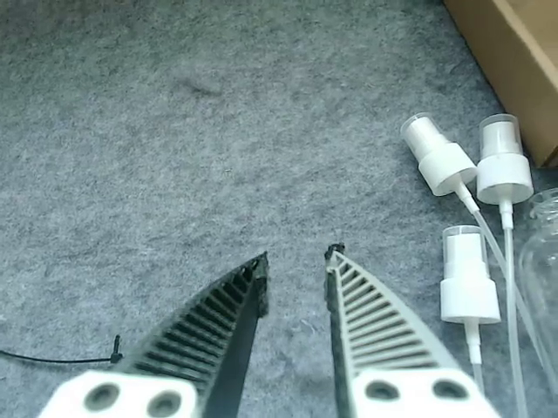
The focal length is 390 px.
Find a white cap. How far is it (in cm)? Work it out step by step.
Location: (446, 167)
Edge pixels: (416, 115), (457, 186)
Span in pixels = sqrt((457 - 416)**2 + (186 - 115)**2) = 82 px
Real span ~ 4.3 cm
Depth = focal length * real span / span in pixels = 390 * 4.3 / 82 = 20.5 cm
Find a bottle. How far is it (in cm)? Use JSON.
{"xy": [537, 282], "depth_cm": 18.1}
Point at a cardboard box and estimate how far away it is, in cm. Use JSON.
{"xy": [510, 35], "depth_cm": 18.7}
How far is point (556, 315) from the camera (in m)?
0.17
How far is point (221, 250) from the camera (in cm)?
21.6
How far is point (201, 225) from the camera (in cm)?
22.4
